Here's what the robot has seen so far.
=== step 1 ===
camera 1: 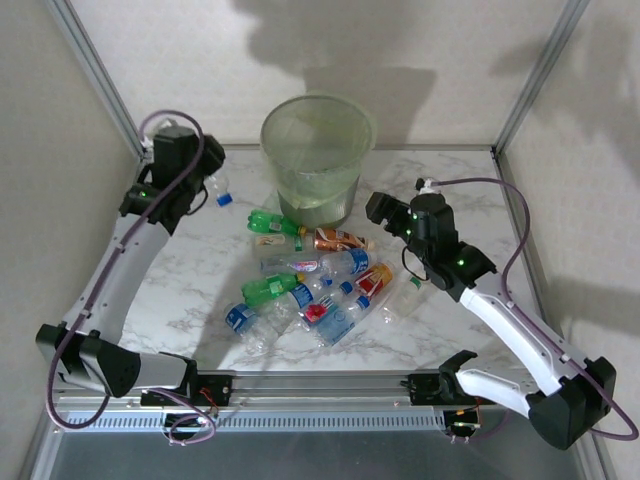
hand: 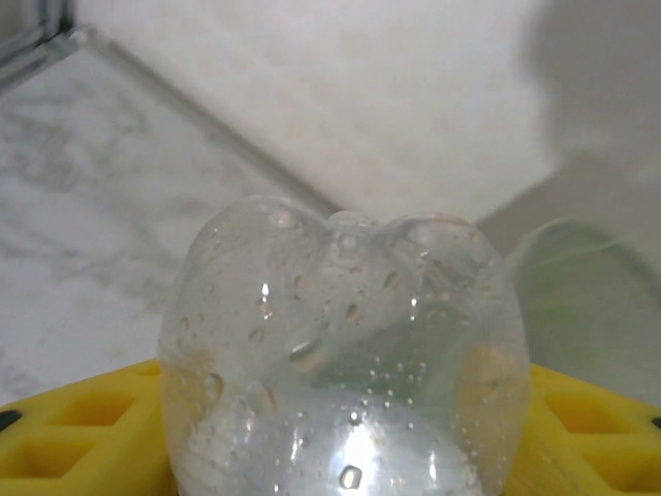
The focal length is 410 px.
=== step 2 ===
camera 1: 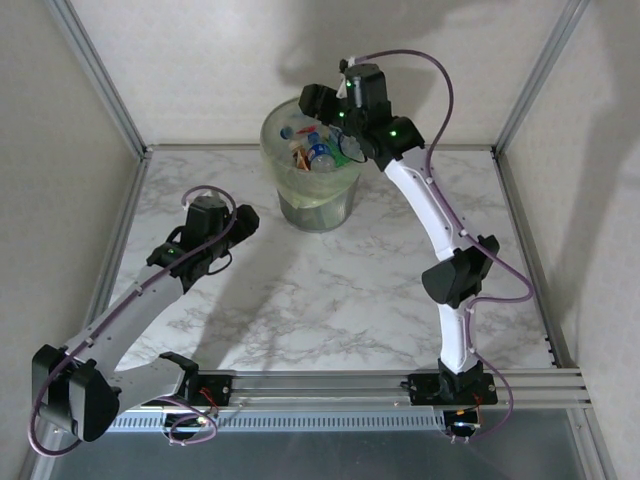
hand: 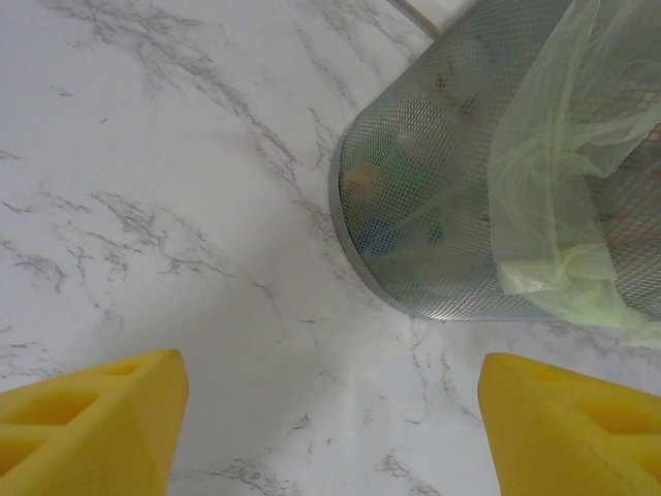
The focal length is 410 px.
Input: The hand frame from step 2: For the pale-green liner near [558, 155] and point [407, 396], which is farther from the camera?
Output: point [407, 396]
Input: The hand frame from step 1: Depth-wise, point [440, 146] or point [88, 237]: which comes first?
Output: point [88, 237]
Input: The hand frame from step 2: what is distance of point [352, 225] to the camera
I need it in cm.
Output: 31.6
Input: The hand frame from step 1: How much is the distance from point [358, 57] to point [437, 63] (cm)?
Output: 8.0
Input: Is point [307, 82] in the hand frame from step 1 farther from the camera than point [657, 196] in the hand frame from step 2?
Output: Yep
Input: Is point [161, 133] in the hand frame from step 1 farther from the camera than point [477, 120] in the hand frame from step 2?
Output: Yep
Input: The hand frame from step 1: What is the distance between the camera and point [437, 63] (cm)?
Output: 38.9
